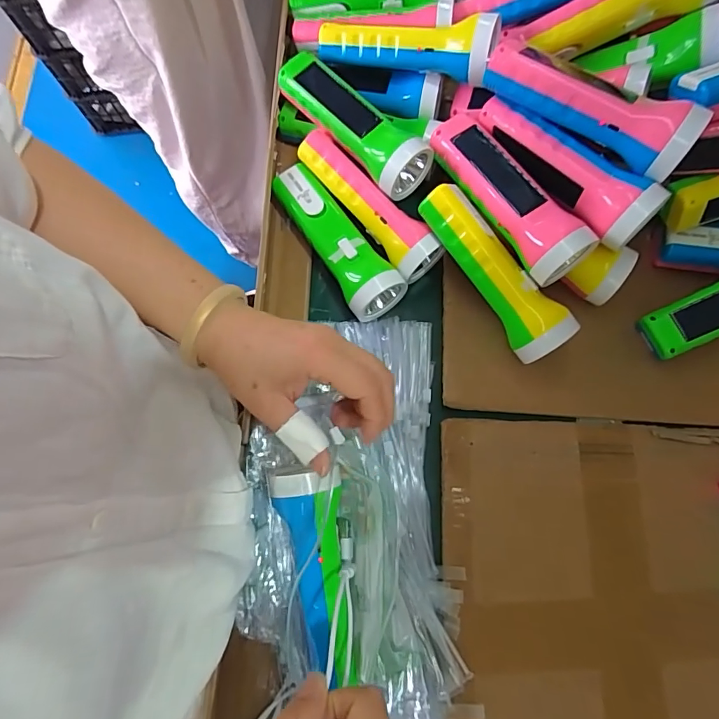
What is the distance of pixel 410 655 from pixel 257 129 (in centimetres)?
70.2

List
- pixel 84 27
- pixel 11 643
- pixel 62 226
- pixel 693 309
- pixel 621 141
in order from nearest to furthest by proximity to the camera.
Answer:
pixel 11 643, pixel 62 226, pixel 621 141, pixel 693 309, pixel 84 27

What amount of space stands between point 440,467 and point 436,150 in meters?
0.270

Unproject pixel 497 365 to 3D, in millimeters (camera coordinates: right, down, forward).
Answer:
(117, 5, 380)

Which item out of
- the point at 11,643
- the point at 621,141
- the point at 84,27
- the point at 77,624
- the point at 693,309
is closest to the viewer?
the point at 11,643

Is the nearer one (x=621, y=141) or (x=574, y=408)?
(x=621, y=141)

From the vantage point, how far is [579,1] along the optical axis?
369mm

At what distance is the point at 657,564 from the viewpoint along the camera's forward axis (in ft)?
1.201

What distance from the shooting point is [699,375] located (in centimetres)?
40.7

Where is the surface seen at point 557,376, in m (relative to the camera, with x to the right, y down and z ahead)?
(0.171, 0.015, 0.389)

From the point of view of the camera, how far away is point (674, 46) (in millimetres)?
366

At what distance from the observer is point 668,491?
380 mm

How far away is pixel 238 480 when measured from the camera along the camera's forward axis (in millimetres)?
303

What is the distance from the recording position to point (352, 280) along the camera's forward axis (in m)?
0.397

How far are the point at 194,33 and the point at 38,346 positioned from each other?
0.521 meters

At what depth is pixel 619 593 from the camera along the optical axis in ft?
1.174

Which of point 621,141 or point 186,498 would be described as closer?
point 186,498

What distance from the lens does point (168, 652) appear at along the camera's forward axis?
0.270 metres

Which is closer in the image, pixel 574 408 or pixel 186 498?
pixel 186 498

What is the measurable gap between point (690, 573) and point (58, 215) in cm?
54.5

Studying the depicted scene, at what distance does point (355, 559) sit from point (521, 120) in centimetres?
36.8

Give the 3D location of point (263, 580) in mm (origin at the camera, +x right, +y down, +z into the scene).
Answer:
(-75, 173, 352)

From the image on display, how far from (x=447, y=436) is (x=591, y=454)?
12.3cm
